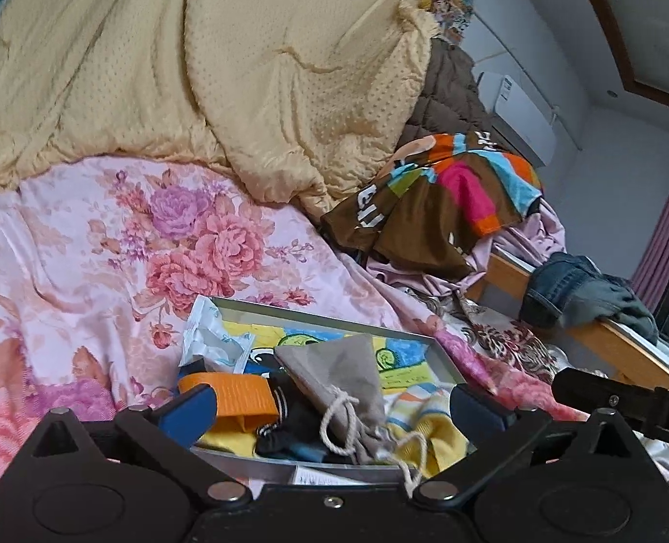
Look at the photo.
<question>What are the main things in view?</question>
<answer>Tray of cloth items, floral bedding, yellow quilt, colourful brown cloth, jeans, air conditioner</answer>
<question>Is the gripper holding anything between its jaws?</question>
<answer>No, nothing</answer>
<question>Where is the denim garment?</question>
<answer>The denim garment is draped over the wooden rail at the side of the bed.</answer>
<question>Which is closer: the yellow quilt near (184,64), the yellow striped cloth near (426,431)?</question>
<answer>It's the yellow striped cloth.</answer>
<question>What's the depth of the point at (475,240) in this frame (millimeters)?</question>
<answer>I'd say 701 millimeters.</answer>
